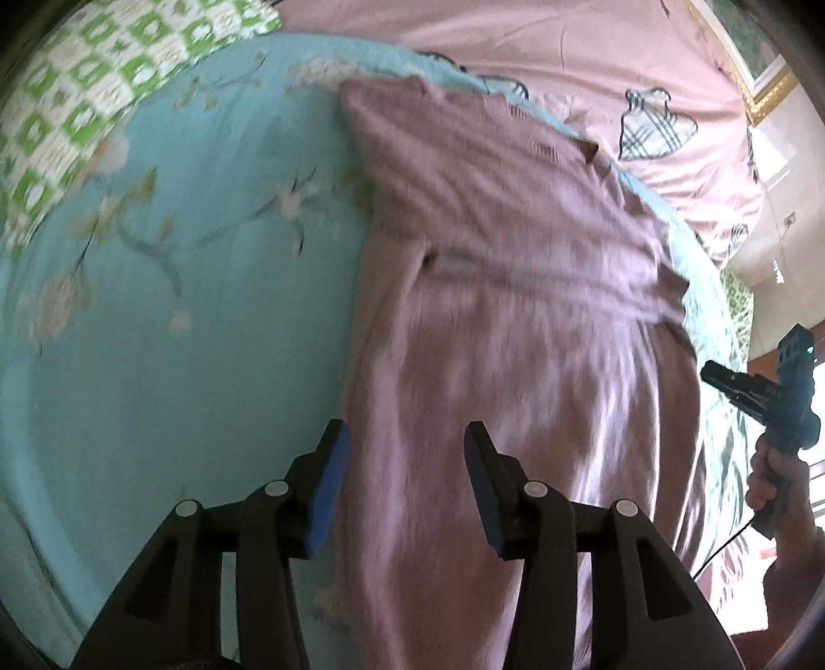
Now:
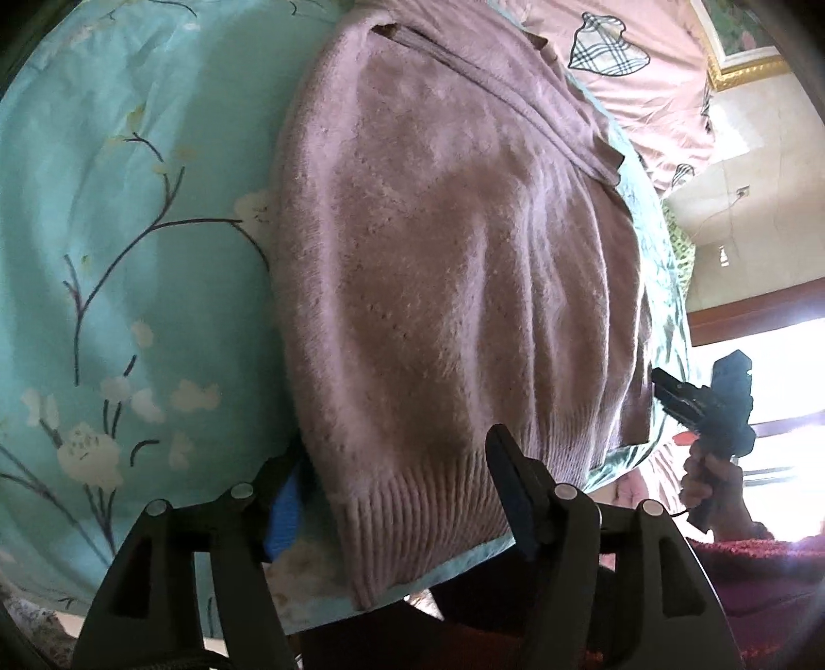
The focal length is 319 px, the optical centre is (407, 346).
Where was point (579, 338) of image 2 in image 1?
hidden
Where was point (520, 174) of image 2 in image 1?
[580, 436]
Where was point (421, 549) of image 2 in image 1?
out of view
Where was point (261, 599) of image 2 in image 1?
on the gripper
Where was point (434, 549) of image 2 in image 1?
out of view
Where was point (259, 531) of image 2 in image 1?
on the gripper
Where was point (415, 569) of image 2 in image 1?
out of view
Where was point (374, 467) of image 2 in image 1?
out of view
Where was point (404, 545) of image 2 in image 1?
out of view
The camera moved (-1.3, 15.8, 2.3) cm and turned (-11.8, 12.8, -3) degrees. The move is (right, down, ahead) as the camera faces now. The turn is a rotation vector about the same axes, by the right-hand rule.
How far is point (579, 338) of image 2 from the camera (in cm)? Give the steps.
Match in image 1: hidden, so can't triangulate
Depth ≈ 21.4 cm
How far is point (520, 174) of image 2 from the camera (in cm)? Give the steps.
Match in image 1: (580, 436)
Lens distortion: too large to triangulate
Depth ≈ 20.9 cm
